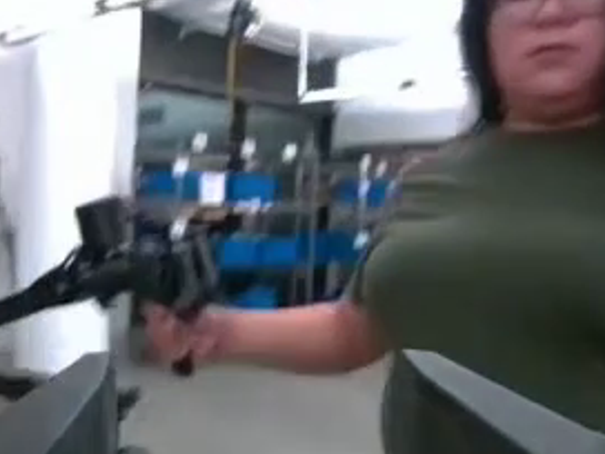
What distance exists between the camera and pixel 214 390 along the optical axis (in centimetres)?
513.3

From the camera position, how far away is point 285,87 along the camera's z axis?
603.4 centimetres

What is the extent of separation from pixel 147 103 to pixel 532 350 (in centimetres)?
509.7

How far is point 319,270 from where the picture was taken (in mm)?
6089

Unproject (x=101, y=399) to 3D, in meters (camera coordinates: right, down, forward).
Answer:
(-0.025, 0.022, 0.087)

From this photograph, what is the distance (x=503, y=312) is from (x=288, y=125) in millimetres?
5469

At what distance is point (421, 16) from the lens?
18.838 feet

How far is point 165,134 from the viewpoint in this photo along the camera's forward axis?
18.030 ft

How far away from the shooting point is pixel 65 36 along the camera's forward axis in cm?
462.9

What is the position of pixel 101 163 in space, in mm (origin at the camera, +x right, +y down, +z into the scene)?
(-1353, -425, 4708)

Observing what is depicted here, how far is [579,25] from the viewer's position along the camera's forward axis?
68.4 cm

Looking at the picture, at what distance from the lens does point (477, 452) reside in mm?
83

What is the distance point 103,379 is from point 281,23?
5864 mm

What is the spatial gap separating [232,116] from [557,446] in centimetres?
581.2

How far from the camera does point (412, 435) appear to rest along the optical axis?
99 millimetres

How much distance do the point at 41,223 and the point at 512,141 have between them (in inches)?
170.74

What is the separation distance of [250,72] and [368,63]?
3.154 ft

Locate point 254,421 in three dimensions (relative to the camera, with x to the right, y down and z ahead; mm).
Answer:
(-312, 1229, 4505)
